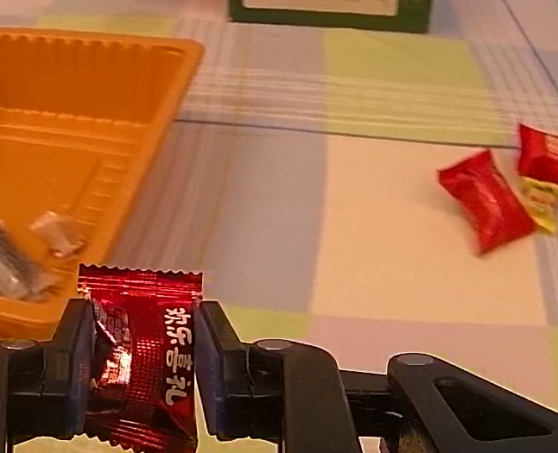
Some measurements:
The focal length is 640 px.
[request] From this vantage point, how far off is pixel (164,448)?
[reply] approximately 133 mm
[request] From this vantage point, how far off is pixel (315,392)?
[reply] approximately 87 mm
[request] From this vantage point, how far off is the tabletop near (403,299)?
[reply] approximately 384 mm
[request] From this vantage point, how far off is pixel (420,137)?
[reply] approximately 502 mm
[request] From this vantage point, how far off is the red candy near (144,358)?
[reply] approximately 137 mm
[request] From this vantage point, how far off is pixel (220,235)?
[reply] approximately 417 mm
